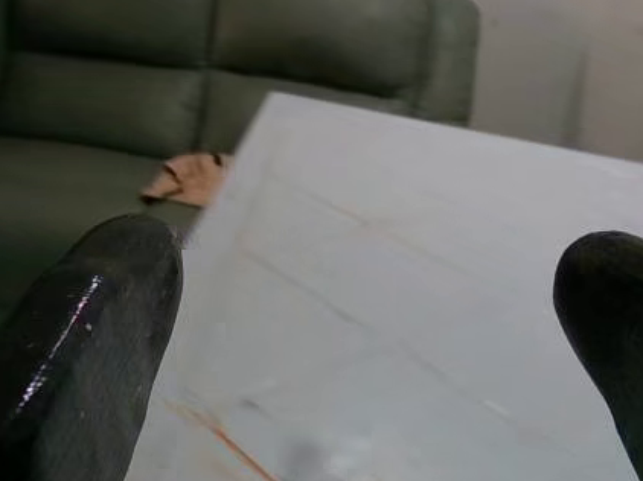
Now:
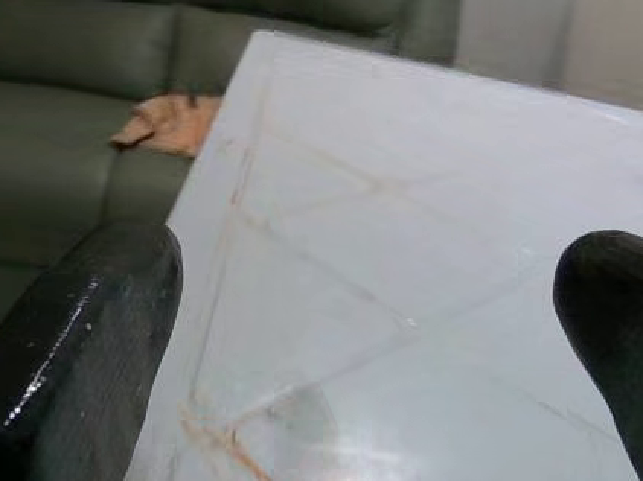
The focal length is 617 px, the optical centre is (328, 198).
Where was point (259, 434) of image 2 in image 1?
[242, 421]
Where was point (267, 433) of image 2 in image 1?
[249, 420]
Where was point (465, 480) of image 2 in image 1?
[417, 464]
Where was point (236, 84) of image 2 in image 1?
[249, 138]
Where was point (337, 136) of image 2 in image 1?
[338, 184]
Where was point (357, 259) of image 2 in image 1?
[344, 288]
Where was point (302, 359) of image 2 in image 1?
[285, 366]
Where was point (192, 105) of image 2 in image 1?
[217, 163]
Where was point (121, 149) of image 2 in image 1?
[149, 203]
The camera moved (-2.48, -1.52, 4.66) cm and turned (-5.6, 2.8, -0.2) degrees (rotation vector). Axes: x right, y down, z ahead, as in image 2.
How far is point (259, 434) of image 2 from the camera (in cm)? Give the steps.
Match in image 1: (242, 421)
Lens distortion: small
Without the rotation = (242, 421) rotated by (5.6, -2.8, 0.2) degrees = (213, 356)
Disparity in y = 356 - 434 = -78 px
Pixels from centre = 356 - 198 = 158 px
Depth = (focal length · move down - pixels from centre · move ahead) / disparity = (617 · (-1.52) - 158 · 4.66) / (-78) = (-937.84 - 736.28) / (-78) = -1674.12 / (-78) = 21.5 cm
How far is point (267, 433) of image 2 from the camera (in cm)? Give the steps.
Match in image 1: (249, 420)
Lens distortion: small
Without the rotation = (249, 420) rotated by (5.6, -2.8, 0.2) degrees = (220, 355)
Disparity in y = 355 - 433 = -78 px
Pixels from centre = 355 - 198 = 157 px
Depth = (focal length · move down - pixels from centre · move ahead) / disparity = (617 · (-1.52) - 157 · 4.66) / (-78) = (-937.84 - 731.62) / (-78) = -1669.46 / (-78) = 21.4 cm
